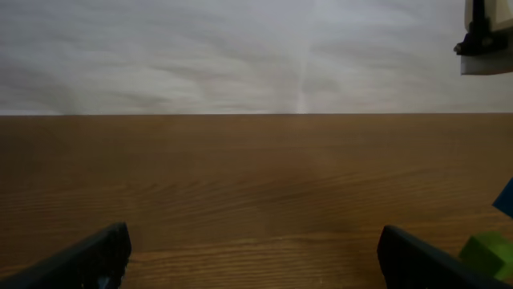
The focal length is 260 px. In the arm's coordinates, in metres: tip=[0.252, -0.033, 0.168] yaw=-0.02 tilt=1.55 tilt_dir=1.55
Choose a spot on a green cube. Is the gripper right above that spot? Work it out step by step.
Green cube: at (489, 253)
Going straight down, the gripper lands: below the picture
Gap right in the picture ≈ 0.198 m
Gap up in the picture ≈ 0.092 m
Picture right, in the arm's axes = (cos(yaw), sin(yaw)) = (cos(-0.02), sin(-0.02)) = (1.000, -0.020)
Picture up, in the arm's axes = (-sin(yaw), cos(yaw)) = (0.020, 1.000)
Move = gap right × picture right + gap up × picture up = 0.198 × (1.000, -0.020) + 0.092 × (0.020, 1.000) = (0.200, 0.088) m
Target = tip + move = (0.252, -0.033) + (0.200, 0.088) = (0.452, 0.055) m
Length of the move = √(0.200² + 0.088²) = 0.219 m
Lined up (within 0.02 m)? 0.219 ≥ 0.02, so no
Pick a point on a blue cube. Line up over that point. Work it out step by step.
Blue cube: at (506, 197)
Going straight down, the gripper lands: below the picture
Gap right in the picture ≈ 0.170 m
Gap up in the picture ≈ 0.082 m
Picture right, in the arm's axes = (cos(yaw), sin(yaw)) = (cos(-0.02), sin(-0.02)) = (1.000, -0.020)
Picture up, in the arm's axes = (-sin(yaw), cos(yaw)) = (0.020, 1.000)
Move = gap right × picture right + gap up × picture up = 0.170 × (1.000, -0.020) + 0.082 × (0.020, 1.000) = (0.172, 0.079) m
Target = tip + move = (0.252, -0.033) + (0.172, 0.079) = (0.424, 0.046) m
Length of the move = √(0.172² + 0.079²) = 0.189 m
Lined up to begin with (within 0.02 m)? 0.189 ≥ 0.02, so no
